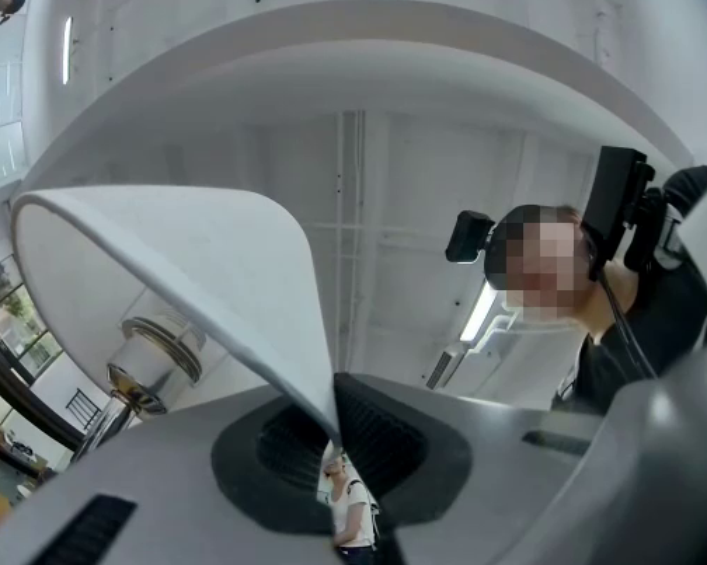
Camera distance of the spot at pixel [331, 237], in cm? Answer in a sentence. The depth is 238 cm.
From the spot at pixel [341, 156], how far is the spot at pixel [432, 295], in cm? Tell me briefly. About 198 cm, straight-line.
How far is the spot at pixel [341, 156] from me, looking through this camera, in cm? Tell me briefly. Depth: 186 cm.
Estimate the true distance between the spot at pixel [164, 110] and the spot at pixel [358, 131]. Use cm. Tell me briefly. Approximately 212 cm.
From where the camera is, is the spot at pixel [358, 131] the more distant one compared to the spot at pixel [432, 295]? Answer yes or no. no
